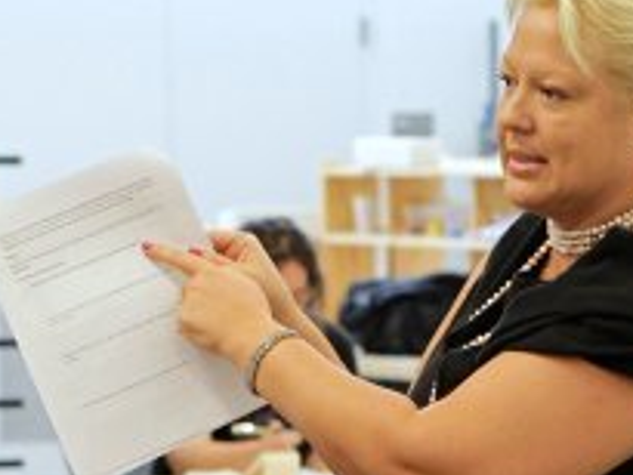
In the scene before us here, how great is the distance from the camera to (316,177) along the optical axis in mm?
13340

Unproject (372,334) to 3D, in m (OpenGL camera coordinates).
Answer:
(0.17, -0.29, -8.81)

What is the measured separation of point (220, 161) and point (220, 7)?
2.29 ft

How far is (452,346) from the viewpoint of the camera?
7.92ft

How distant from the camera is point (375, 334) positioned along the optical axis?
28.9 feet

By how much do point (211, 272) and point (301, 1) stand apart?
10.9 m

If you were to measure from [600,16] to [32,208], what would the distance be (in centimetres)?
57

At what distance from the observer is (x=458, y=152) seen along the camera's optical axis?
13.5m

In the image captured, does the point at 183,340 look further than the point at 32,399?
No

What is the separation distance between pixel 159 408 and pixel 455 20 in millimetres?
11168

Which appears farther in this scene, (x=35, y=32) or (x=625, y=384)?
(x=35, y=32)

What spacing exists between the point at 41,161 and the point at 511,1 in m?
10.5

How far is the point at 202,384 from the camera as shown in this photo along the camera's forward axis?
2486mm

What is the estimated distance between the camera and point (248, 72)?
1321cm

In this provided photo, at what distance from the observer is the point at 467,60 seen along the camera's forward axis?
13598 mm

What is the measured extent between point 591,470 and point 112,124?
10880 millimetres

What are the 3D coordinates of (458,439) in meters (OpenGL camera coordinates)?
(0.11, -0.15, -2.19)

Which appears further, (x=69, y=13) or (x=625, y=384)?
(x=69, y=13)

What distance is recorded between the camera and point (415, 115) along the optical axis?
1308cm

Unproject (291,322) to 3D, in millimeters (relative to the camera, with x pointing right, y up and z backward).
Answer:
(-21, -72, -2484)

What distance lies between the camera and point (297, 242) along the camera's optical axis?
6.34 metres
